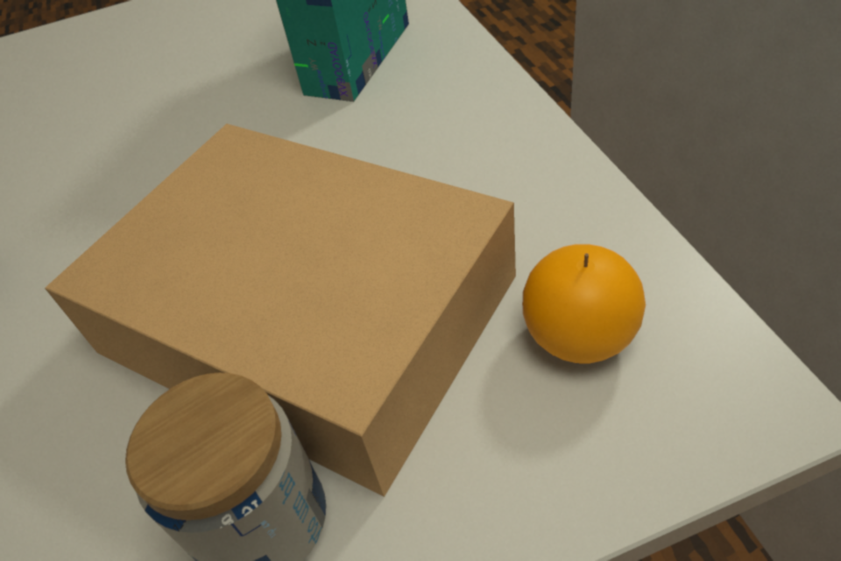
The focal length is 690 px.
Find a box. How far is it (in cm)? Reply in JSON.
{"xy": [301, 289], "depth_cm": 43.7}
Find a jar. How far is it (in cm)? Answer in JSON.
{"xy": [226, 472], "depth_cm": 32.6}
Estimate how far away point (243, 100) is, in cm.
73.3
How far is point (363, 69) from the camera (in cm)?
70.9
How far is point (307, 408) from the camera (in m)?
0.379
